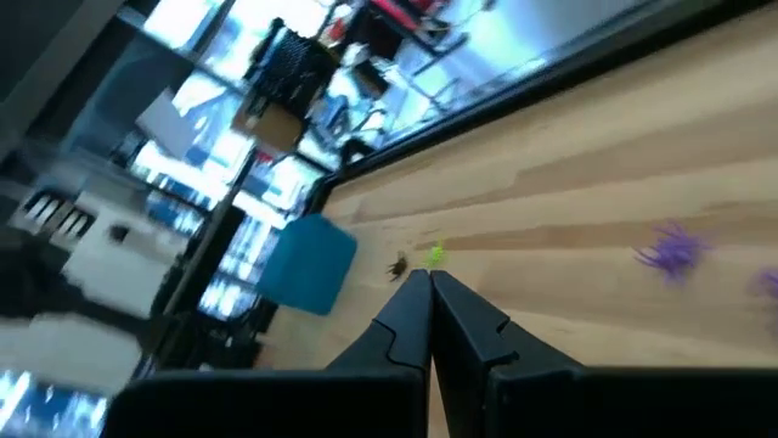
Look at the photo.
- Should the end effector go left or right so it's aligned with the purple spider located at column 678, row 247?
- right
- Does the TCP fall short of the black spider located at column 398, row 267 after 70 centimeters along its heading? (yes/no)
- no
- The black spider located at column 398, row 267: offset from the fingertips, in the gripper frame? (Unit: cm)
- 1.1 centimeters left, 13.8 centimeters down, 27.6 centimeters forward
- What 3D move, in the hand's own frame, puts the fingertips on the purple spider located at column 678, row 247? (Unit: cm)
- 12.9 centimeters right, 2.6 centimeters down, 8.1 centimeters forward
